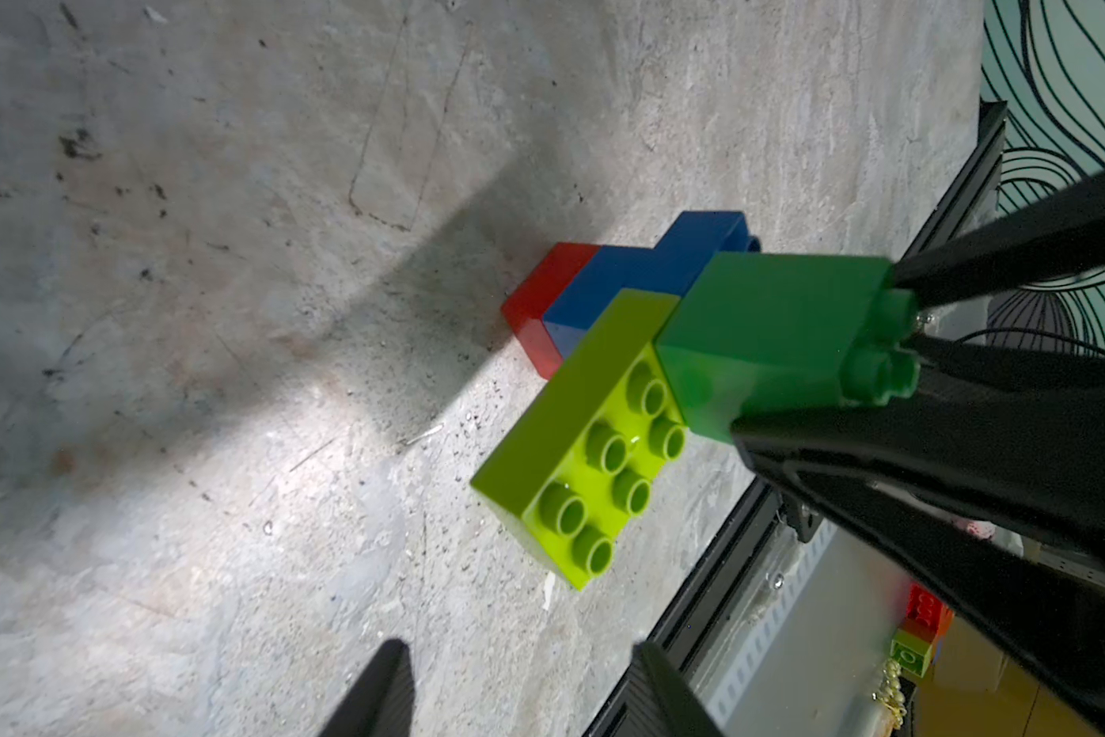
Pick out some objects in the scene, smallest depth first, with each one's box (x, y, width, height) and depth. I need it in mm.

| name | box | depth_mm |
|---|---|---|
| lime green toy block | [471, 290, 215, 299] | 120 |
| blue toy block | [543, 211, 217, 148] | 145 |
| red toy block | [501, 243, 99, 137] | 162 |

